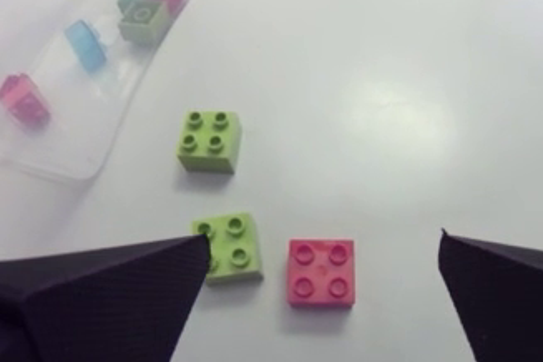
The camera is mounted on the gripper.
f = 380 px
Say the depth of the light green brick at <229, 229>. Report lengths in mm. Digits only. 179
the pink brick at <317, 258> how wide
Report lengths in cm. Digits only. 3.1
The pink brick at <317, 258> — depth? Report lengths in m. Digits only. 0.175
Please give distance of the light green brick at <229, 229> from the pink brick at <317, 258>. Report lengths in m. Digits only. 0.045
